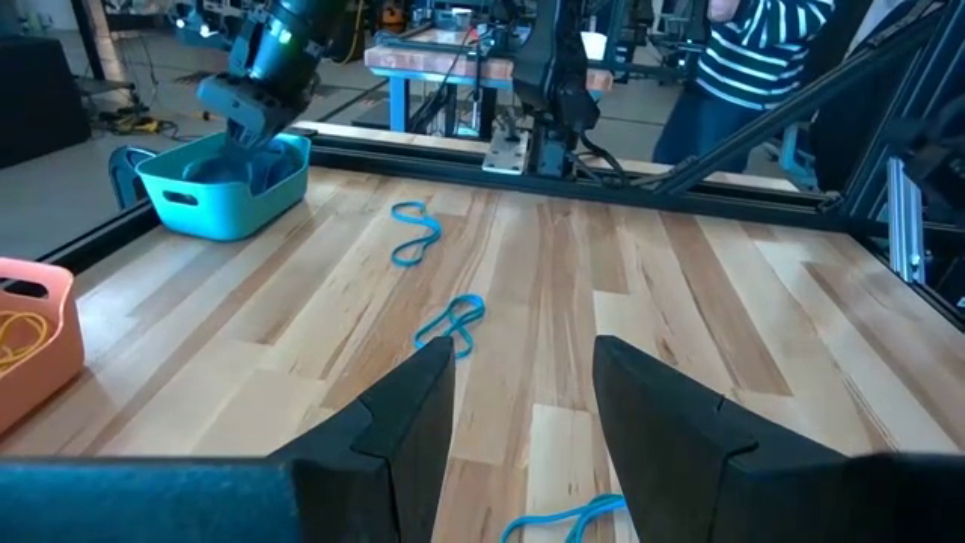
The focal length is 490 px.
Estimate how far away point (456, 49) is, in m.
1.544
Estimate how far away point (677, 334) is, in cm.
37.7
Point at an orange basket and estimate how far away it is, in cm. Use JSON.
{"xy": [41, 371], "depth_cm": 26.0}
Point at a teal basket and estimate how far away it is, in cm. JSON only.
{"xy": [205, 210], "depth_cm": 41.5}
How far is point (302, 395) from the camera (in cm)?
29.4
